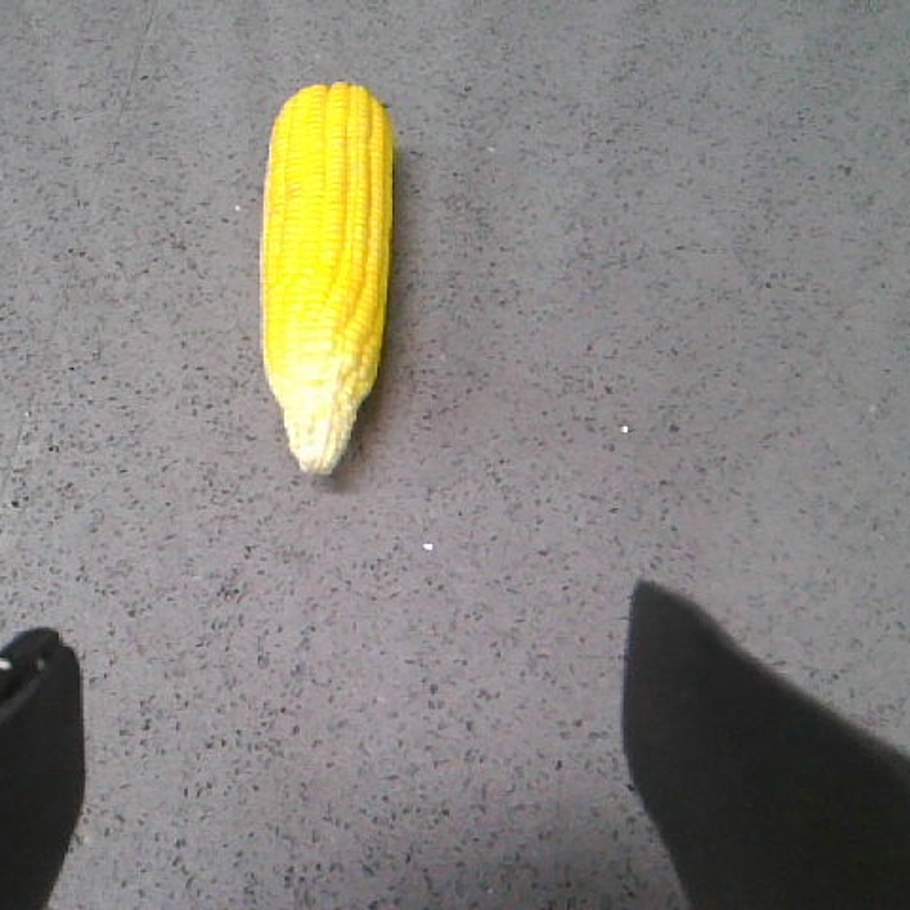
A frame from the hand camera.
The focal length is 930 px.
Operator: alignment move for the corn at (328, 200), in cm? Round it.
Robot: 1 centimeter left, 3 centimeters up
